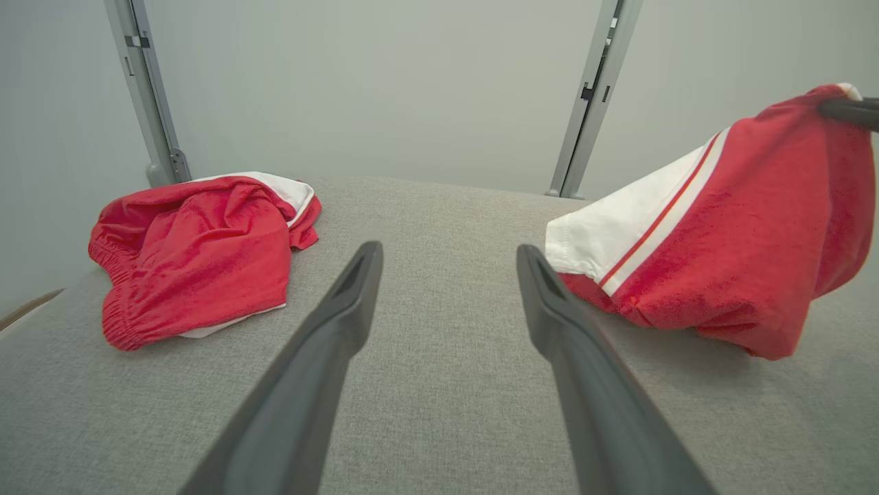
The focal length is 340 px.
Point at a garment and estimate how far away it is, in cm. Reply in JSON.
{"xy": [709, 249], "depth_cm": 22.5}
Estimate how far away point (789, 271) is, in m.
0.203
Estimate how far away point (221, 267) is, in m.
0.245
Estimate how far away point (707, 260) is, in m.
0.224
